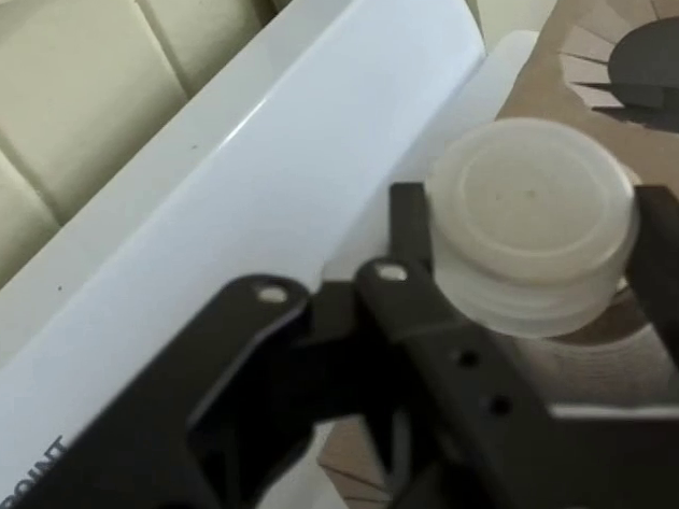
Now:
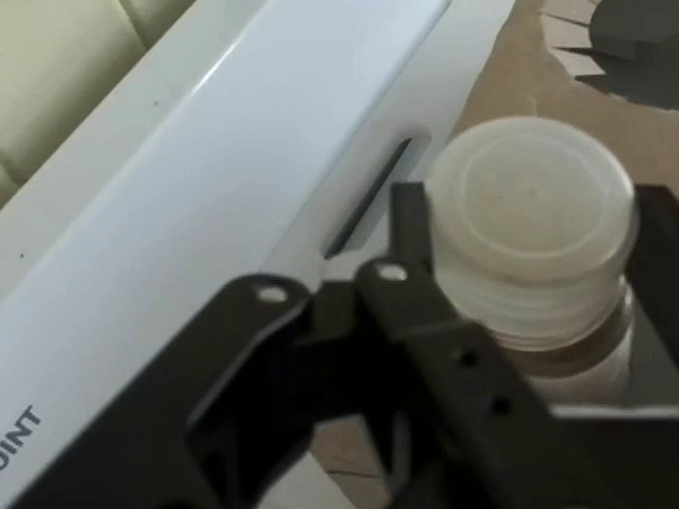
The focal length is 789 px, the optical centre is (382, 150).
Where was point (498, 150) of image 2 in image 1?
[498, 154]
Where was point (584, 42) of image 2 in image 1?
[603, 78]
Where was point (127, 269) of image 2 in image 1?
[160, 305]
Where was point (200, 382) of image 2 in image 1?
on the gripper
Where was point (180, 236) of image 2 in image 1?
[212, 275]
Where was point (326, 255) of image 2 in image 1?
hidden
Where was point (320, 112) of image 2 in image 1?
[353, 161]
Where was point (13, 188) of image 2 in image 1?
[55, 228]
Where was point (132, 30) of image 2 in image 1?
[178, 84]
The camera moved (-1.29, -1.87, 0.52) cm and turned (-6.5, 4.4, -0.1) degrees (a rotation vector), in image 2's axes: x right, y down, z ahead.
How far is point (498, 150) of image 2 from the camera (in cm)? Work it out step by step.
Match in image 1: (498, 154)
Lens distortion: small
Corrected for the turn = (498, 154) rotated by (6.5, -4.4, 0.1) degrees = (437, 65)
Disparity in y = 65 - 150 = -85 px
Pixels from centre = 65 - 150 = -85 px
Depth = (focal length * move down - pixels from centre * move ahead) / disparity = (789 * (-1.87) - (-85) * 0.52) / (-85) = (-1475.43 - (-44.2)) / (-85) = -1431.23 / (-85) = 16.8 cm
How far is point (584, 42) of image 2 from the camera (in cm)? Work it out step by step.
Match in image 1: (603, 78)
Lens distortion: small
Corrected for the turn = (603, 78) rotated by (6.5, -4.4, 0.1) degrees = (542, -11)
Disparity in y = -11 - 42 = -53 px
Pixels from centre = -11 - 150 = -161 px
Depth = (focal length * move down - pixels from centre * move ahead) / disparity = (789 * (-1.87) - (-161) * 0.52) / (-53) = (-1475.43 - (-83.72)) / (-53) = -1391.71 / (-53) = 26.3 cm
